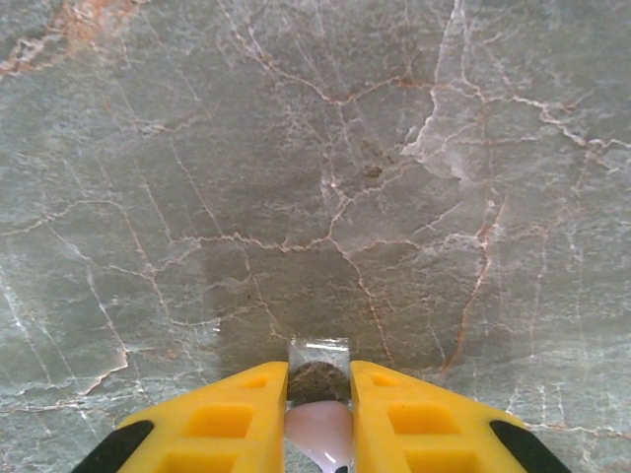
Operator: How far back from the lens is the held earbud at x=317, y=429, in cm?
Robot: 8.5 cm.
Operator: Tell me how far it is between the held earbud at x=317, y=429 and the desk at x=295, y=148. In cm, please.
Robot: 6.1 cm.
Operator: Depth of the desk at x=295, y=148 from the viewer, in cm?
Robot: 7.5 cm.
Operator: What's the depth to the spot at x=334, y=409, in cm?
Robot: 8.8 cm.
